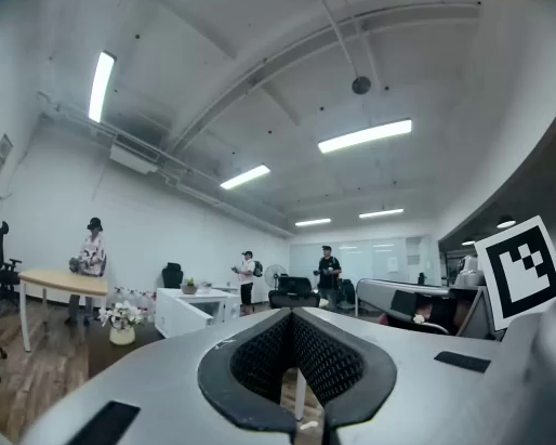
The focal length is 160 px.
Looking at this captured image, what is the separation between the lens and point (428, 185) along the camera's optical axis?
3.761 meters

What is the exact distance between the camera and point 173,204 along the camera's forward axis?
11.965 ft

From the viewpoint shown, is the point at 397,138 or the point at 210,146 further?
the point at 210,146

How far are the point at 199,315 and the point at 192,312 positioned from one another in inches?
2.56

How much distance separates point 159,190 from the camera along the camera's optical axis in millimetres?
3388

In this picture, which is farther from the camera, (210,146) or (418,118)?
(210,146)

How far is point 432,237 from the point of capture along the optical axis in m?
4.007

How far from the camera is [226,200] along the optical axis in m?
4.764

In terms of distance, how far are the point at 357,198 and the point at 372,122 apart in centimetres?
280.2

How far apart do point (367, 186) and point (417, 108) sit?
110.74 inches

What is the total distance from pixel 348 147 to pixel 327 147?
145.7 cm

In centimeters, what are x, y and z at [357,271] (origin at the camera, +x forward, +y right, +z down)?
(510.5, 271.7, 166.5)

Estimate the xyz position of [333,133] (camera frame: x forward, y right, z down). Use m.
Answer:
(2.861, 1.057, -1.728)

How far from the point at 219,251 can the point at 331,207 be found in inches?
179.72

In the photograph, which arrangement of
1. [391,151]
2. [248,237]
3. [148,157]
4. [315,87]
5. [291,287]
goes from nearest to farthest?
1. [291,287]
2. [315,87]
3. [148,157]
4. [391,151]
5. [248,237]

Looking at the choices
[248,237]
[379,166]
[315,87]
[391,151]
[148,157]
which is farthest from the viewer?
[248,237]

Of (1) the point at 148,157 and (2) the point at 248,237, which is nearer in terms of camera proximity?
(1) the point at 148,157

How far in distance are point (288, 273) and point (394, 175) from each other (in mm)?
5199

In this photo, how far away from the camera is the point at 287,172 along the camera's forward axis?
166.92 inches

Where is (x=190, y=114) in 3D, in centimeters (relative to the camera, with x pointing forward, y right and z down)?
(226.9, -143.6, -177.8)

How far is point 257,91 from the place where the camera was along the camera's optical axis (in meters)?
2.148

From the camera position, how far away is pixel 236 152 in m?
3.546

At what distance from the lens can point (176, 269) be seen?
3.325 m
